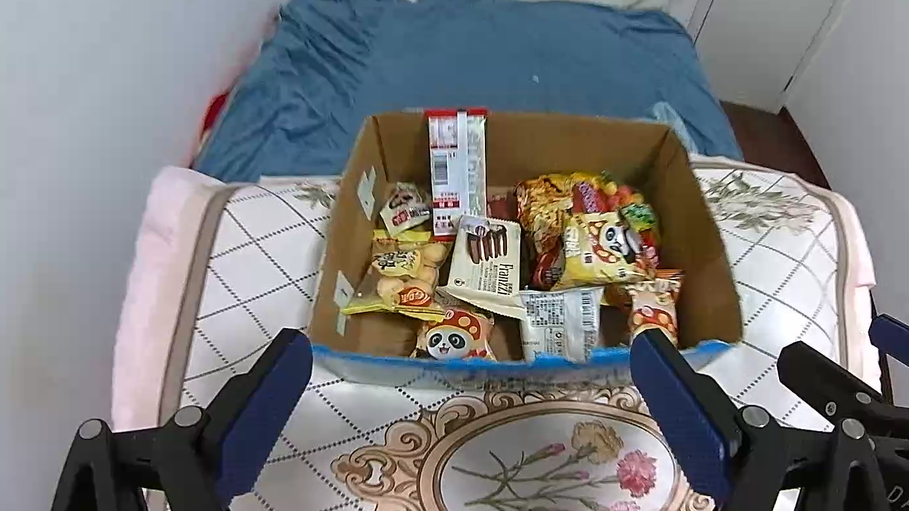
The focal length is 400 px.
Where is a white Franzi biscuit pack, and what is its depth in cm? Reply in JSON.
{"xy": [485, 261], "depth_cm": 36.1}
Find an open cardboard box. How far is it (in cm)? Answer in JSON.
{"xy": [701, 228], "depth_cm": 33.8}
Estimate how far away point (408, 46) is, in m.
1.156
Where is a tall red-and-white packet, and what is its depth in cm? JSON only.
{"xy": [457, 173], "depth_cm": 40.8}
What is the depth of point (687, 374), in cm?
8.4
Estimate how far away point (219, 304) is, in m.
0.353
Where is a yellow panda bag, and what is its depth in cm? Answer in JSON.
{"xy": [600, 247], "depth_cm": 34.4}
